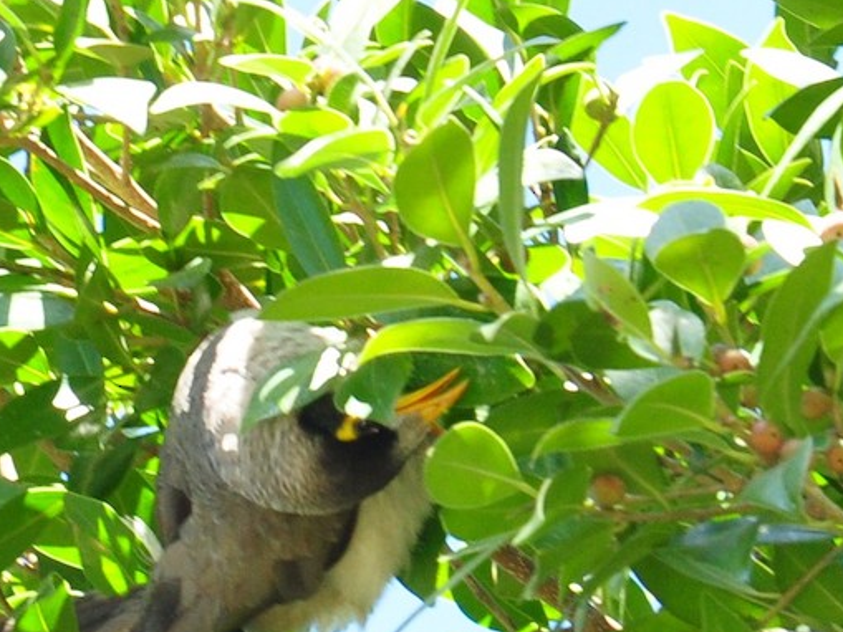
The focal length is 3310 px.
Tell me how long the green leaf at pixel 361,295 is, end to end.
63 millimetres

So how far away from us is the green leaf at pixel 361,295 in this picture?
979 millimetres

